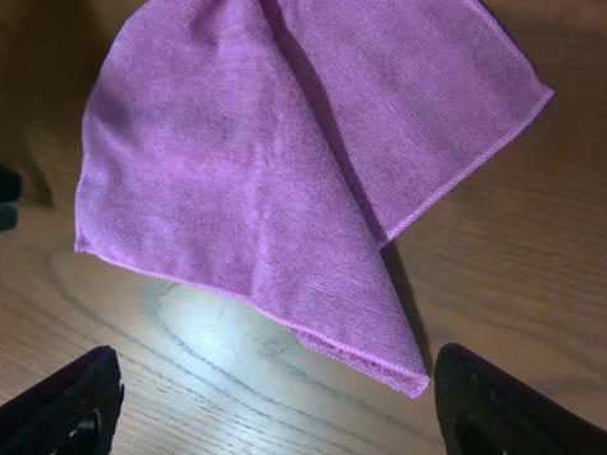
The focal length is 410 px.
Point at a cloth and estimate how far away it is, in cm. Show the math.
Pixel: (294, 118)
Edge pixels: (107, 55), (438, 196)
Span in pixels = √((438 − 107)² + (196 − 55)²) = 360 px
Actual span ≈ 22.4 cm
Depth = focal length × actual span / span in pixels = 410 × 22.4 / 360 = 25.5 cm
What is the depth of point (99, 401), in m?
0.086
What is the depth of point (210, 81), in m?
0.267
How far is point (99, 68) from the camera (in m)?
0.295
